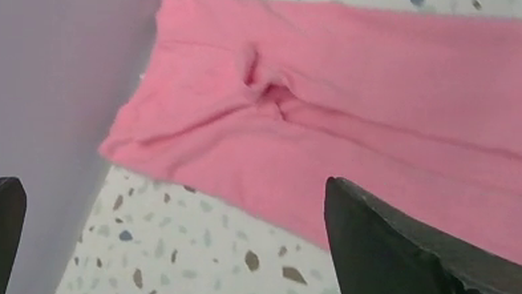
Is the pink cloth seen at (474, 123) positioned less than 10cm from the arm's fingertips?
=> No.
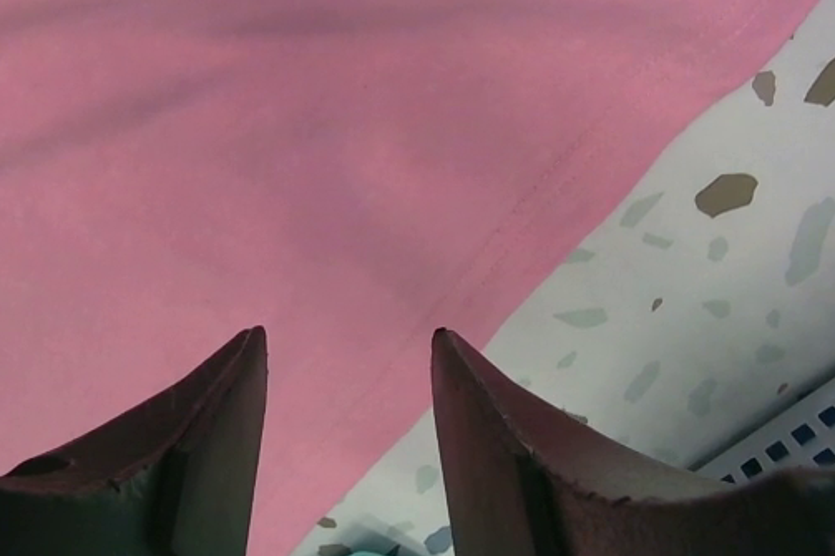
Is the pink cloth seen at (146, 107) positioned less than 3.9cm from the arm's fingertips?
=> No.
